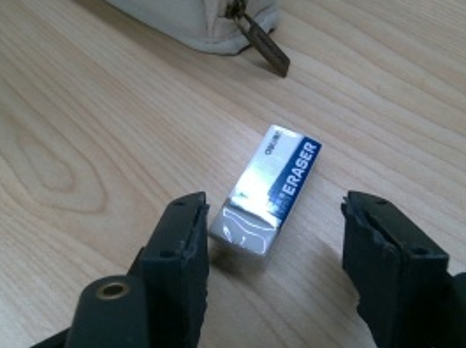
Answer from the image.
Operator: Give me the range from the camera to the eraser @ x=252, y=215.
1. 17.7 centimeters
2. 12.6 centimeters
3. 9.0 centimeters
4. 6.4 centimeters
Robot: 3
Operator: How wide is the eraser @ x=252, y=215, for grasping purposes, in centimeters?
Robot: 1.4 centimeters
